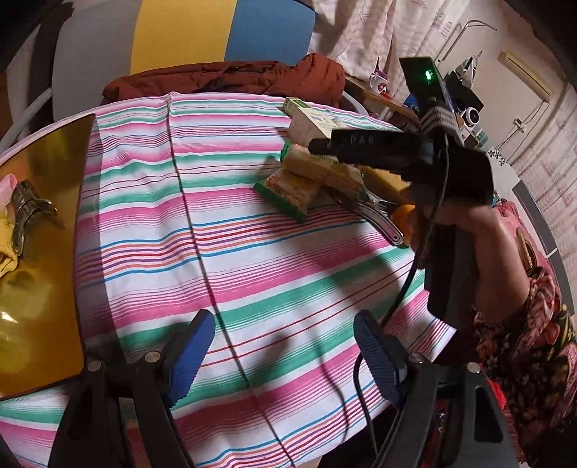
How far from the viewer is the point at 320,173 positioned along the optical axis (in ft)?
0.72

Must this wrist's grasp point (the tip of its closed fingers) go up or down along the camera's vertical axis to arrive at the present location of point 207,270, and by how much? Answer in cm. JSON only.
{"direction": "up", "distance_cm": 2.0}

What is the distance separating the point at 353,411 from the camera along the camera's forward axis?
0.443 feet

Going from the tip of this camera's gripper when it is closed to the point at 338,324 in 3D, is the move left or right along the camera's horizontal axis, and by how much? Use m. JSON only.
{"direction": "right", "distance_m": 0.045}

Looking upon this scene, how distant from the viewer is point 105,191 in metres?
0.16

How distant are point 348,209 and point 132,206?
23.5cm

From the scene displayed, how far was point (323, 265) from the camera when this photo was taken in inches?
7.76

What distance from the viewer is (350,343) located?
0.16 m

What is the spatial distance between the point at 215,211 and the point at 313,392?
0.17 meters

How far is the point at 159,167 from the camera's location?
19.9 cm

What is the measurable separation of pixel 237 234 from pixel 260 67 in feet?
2.74

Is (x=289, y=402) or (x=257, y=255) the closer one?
(x=289, y=402)

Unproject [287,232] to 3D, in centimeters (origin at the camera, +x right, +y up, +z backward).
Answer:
(0.4, 1.8, -20.5)

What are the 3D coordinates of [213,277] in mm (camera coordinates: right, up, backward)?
(-52, -19, -159)

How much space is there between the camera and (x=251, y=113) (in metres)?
0.32

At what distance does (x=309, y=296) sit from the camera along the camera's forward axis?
176 millimetres

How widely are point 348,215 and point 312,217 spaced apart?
5.2 cm

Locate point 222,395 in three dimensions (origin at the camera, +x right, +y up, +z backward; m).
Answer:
(-0.040, -0.095, -0.119)

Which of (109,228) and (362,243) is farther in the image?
(362,243)

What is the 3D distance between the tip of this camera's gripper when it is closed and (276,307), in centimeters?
3.3

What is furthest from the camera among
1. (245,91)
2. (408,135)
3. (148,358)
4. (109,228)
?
(245,91)

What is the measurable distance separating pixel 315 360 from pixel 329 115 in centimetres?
49.0

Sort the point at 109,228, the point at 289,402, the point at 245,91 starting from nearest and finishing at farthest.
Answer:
the point at 289,402
the point at 109,228
the point at 245,91

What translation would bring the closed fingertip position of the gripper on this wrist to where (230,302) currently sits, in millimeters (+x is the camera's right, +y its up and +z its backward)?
(-38, -2, -23)

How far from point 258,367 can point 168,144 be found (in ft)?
0.85

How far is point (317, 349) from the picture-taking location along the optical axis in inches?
6.07

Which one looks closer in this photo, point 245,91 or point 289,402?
point 289,402
